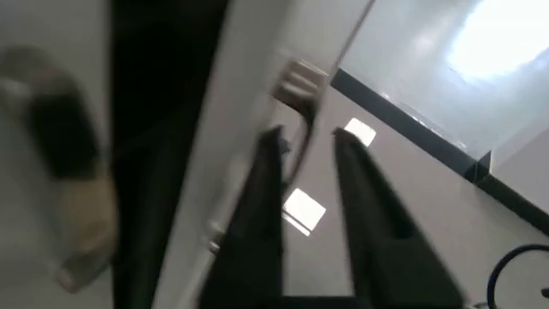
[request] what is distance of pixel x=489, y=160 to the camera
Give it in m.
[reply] Looks like 1.256 metres.
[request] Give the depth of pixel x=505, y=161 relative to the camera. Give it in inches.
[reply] It's roughly 45.4 inches from the lens.
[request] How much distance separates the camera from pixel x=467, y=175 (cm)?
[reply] That's 128.1 centimetres.
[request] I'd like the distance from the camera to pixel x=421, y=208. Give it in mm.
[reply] Estimated at 1126 millimetres.
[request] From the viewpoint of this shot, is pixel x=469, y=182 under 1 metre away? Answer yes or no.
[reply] no
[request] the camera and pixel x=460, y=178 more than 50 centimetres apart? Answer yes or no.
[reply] yes
